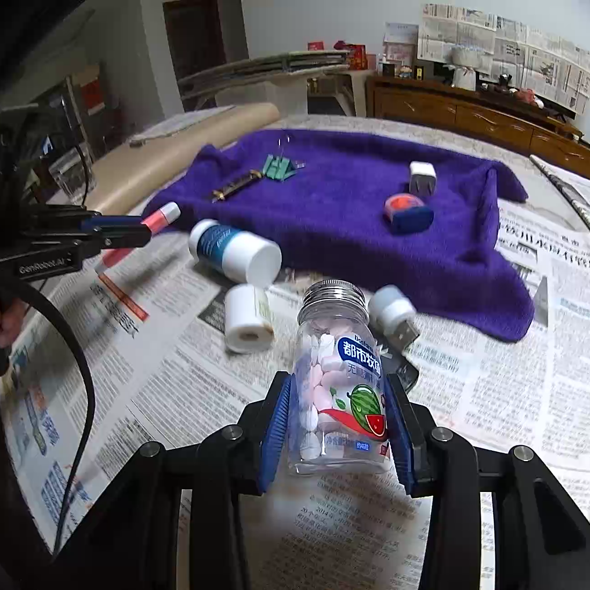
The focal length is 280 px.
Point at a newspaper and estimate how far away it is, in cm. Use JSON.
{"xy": [149, 314], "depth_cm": 19.0}
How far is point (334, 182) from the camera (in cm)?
28.1
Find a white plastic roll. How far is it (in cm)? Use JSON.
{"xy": [249, 330], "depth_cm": 15.1}
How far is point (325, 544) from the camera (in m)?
0.099
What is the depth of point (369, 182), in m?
0.278
